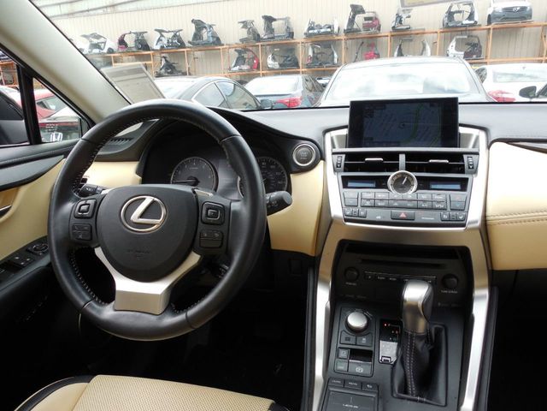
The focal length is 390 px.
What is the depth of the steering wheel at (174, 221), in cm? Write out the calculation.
Edges: (159, 98), (159, 341)
Physical size: about 38.6 cm
Apparent size = 341 - 98 = 243 px
Depth = focal length * physical size / apparent size = 390 * 38.6 / 243 = 62.0 cm
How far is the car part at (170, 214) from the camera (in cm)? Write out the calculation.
Edges: (159, 98), (159, 340)
Physical size: about 38.5 cm
Apparent size = 340 - 98 = 242 px
Depth = focal length * physical size / apparent size = 390 * 38.5 / 242 = 62.0 cm
